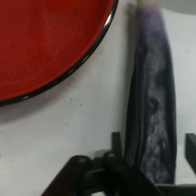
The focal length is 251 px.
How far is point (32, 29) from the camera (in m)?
0.258
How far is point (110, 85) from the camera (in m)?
0.246
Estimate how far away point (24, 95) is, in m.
0.211
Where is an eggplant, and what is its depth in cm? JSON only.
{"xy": [155, 83], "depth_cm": 22.7}
